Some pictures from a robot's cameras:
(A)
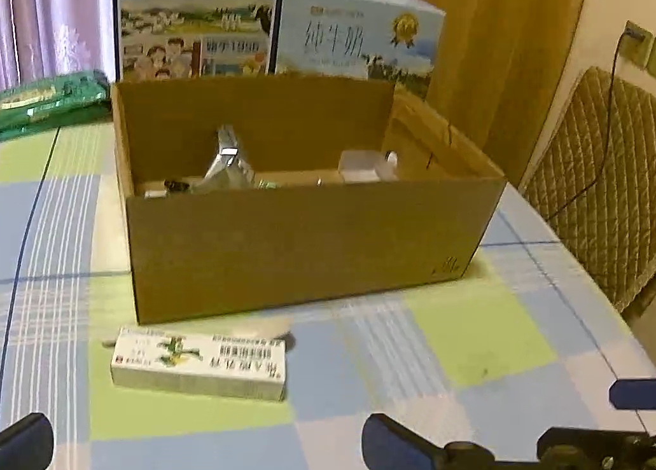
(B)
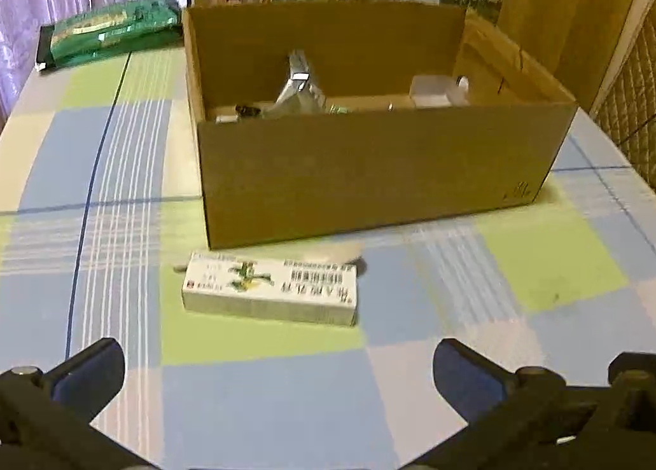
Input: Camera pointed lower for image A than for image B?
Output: No.
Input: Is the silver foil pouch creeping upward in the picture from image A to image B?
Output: Yes.
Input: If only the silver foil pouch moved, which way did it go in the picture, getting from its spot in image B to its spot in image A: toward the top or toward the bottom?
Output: Toward the bottom.
